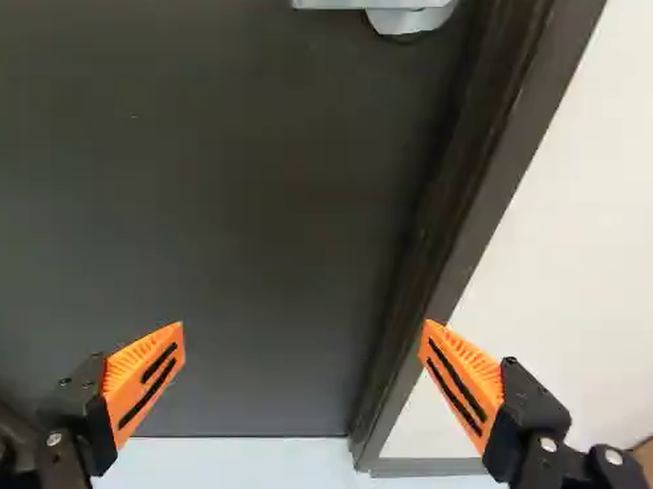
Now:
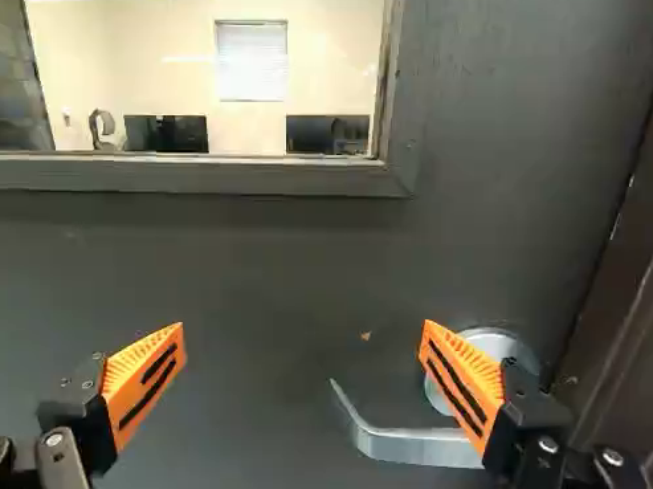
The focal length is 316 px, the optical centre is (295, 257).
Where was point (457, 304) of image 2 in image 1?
out of view
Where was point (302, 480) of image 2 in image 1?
[260, 139]
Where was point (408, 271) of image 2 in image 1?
out of view
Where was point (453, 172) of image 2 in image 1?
out of view
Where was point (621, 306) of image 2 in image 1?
out of view
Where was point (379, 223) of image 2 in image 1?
out of view
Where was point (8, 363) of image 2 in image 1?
out of view
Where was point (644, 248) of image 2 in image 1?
out of view
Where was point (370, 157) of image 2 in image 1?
out of view
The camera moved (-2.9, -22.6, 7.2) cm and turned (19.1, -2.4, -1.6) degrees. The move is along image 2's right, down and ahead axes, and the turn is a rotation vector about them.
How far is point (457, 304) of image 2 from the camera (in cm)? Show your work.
In image 1: out of view, so can't triangulate
Estimated depth ≈ 23.1 cm
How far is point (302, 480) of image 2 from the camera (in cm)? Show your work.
In image 1: (260, 139)
Lens distortion: small
Without the rotation = (260, 139) rotated by (-19.1, 2.4, 1.6) degrees = (277, 249)
Disparity in y = 249 - 480 = -231 px
Pixels from centre = 249 - 257 = -8 px
Depth = (focal length · move down - pixels from centre · move ahead) / disparity = (316 · (-22.6) - (-8) · 7.2) / (-231) = (-7141.6 - (-57.6)) / (-231) = -7084 / (-231) = 30.7 cm
